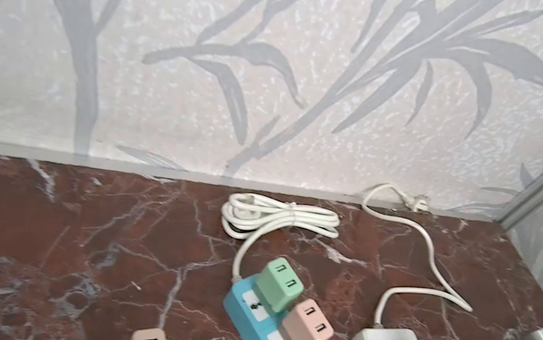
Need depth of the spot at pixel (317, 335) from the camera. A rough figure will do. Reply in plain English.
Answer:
The spot at pixel (317, 335) is at a depth of 36 cm.
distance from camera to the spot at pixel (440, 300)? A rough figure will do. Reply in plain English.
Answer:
Seen from the camera, the spot at pixel (440, 300) lies at a depth of 59 cm.
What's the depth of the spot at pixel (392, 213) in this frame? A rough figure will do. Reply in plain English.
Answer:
The spot at pixel (392, 213) appears at a camera distance of 68 cm.
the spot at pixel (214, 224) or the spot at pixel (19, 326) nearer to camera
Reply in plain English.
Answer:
Weighing the spot at pixel (214, 224) against the spot at pixel (19, 326) for camera distance, the nearer is the spot at pixel (19, 326).
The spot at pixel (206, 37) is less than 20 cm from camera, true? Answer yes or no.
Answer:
No.
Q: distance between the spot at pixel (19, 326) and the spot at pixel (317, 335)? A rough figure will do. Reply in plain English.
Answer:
The segment joining the spot at pixel (19, 326) and the spot at pixel (317, 335) has a length of 28 cm.
